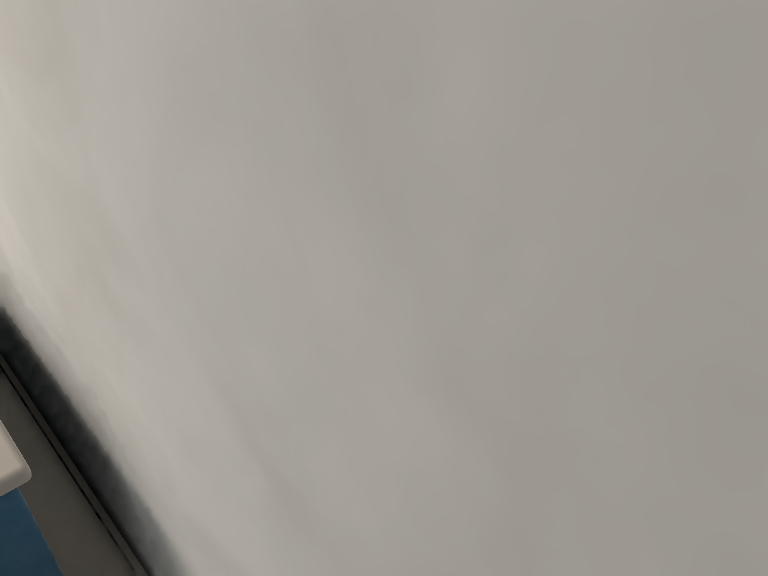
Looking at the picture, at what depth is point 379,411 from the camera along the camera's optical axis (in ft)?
1.45

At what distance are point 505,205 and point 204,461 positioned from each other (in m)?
0.72

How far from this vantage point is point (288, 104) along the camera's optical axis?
1.220 feet

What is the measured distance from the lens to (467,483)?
0.40 metres

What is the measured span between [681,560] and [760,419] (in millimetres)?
103

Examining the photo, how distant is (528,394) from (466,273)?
0.252ft

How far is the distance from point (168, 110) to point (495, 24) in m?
0.34

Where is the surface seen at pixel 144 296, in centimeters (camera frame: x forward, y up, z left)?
(74.3, -1.1, 31.1)

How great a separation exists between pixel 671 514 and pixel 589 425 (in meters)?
0.06

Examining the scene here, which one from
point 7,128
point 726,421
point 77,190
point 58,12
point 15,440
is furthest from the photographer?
point 15,440

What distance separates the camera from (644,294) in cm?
24.9

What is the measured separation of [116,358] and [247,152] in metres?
0.70

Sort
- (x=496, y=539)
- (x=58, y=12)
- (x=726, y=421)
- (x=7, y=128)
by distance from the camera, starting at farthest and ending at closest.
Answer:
(x=7, y=128) → (x=58, y=12) → (x=496, y=539) → (x=726, y=421)

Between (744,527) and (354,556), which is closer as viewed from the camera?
(744,527)

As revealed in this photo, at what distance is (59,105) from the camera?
2.244ft

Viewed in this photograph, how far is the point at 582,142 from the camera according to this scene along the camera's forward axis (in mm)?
241

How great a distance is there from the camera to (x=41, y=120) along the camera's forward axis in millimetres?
757

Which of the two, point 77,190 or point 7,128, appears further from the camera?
point 7,128

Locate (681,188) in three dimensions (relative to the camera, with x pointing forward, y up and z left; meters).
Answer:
(0.220, 0.038, -0.115)

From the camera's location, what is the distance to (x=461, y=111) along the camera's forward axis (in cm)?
27.8

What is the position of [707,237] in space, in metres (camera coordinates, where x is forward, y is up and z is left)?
(0.221, 0.019, -0.125)

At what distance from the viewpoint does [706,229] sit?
0.721ft

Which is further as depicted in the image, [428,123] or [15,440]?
[15,440]
